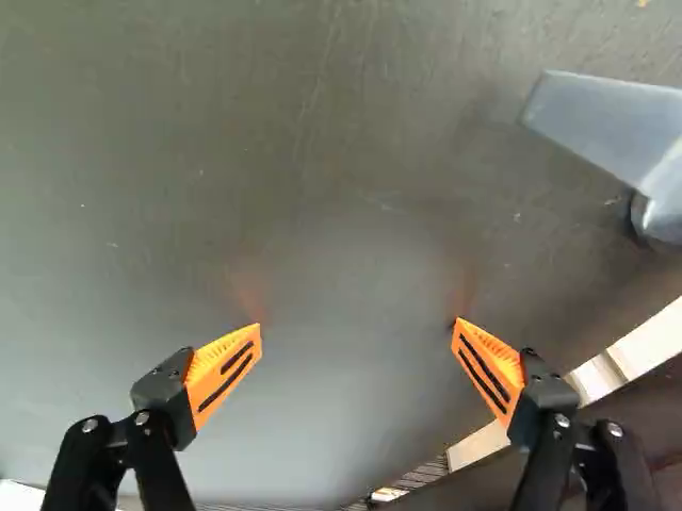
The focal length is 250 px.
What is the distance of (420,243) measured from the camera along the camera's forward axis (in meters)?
0.139

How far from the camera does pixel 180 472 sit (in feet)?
0.272

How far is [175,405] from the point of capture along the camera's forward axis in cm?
10.6

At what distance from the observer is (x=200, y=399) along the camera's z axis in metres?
0.119

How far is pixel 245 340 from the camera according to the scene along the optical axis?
6.45 inches

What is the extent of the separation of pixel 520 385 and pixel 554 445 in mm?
25

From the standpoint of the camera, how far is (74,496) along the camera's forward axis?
72 mm

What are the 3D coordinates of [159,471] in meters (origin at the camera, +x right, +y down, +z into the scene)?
(-0.063, 0.068, 0.082)

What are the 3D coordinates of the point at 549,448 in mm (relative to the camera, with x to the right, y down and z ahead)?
(72, 67, 90)

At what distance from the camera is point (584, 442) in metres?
0.096

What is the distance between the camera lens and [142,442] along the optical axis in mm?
92

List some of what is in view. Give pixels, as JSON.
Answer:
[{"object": "silver lever handle", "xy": [603, 119]}]

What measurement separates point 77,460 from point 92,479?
0.036ft
